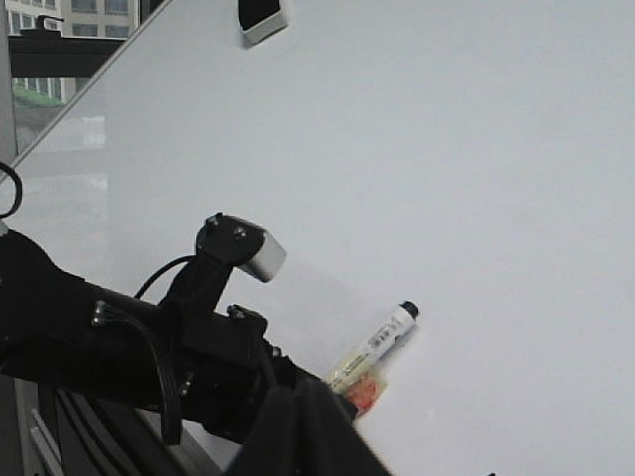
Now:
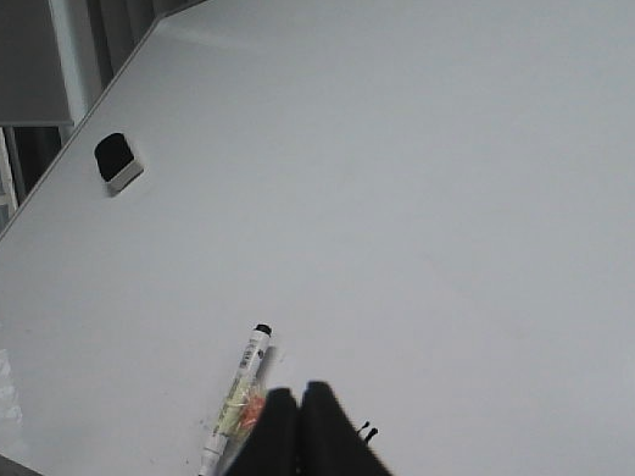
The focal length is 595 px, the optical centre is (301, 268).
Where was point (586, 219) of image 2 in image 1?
out of view
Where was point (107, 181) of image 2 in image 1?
[244, 29]
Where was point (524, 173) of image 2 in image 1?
out of view
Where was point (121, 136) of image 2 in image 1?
out of view
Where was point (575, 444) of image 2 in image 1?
out of view
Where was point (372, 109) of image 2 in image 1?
[616, 34]
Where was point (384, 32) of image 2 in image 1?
out of view
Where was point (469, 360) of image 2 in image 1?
out of view
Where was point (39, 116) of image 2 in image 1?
out of view
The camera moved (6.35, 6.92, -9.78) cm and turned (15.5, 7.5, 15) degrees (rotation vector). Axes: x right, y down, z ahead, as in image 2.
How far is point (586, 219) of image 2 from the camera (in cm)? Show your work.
Same point in image 1: out of view, so can't triangulate
Depth by eye ~ 40.4 cm
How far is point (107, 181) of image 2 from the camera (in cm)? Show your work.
Same point in image 1: (244, 29)
Lens distortion: small
With the camera's turn undone = (244, 29) rotated by (-15.5, -7.5, -15) degrees = (133, 228)
Shift in y = 228 - 181 = 47 px
Pixels from centre = 228 - 268 = -40 px
Depth = (focal length * move down - pixels from centre * move ahead) / shift = (595 * 6.92 - (-40) * (-9.78)) / 47 = (4117.4 - 391.2) / 47 = 3726.2 / 47 = 79.3 cm
